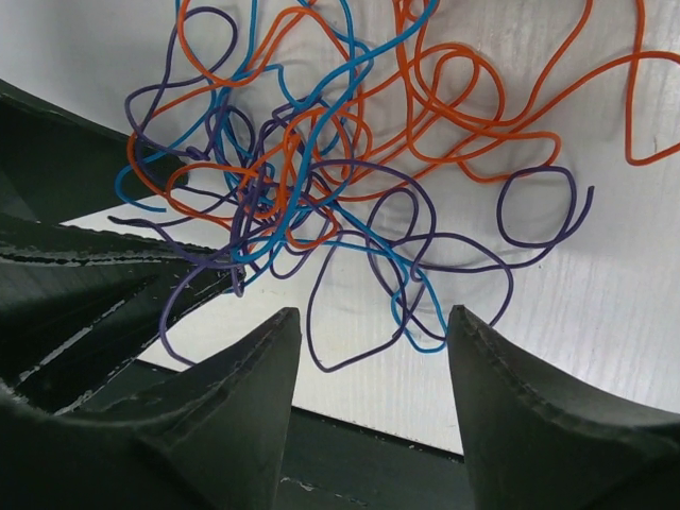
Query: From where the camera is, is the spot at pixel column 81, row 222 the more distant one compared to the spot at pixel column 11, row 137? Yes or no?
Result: yes
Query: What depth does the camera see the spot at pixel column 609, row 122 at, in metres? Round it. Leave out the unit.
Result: 0.14
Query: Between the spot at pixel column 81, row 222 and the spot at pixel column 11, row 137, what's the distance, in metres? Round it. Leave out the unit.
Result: 0.10
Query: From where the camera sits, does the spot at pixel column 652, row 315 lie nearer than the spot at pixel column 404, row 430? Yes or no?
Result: yes
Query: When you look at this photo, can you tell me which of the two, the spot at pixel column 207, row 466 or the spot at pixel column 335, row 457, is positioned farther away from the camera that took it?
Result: spot at pixel column 335, row 457
